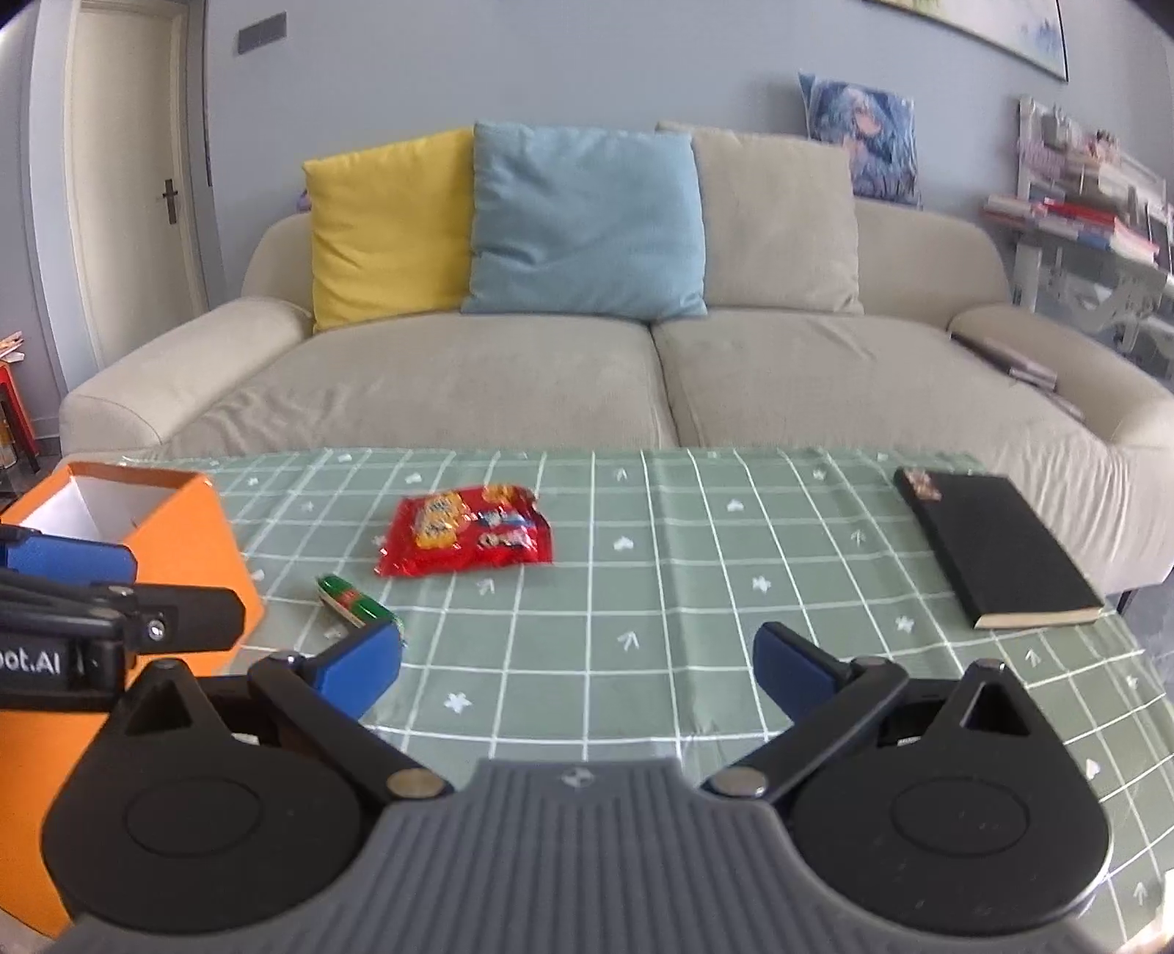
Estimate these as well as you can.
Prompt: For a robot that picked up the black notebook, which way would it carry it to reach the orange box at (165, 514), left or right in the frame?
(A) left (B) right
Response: A

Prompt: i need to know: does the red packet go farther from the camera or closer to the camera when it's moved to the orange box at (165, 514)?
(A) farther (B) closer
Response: B

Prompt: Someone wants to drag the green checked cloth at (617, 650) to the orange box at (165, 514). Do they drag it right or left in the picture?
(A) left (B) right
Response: A

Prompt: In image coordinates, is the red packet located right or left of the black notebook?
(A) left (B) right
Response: A

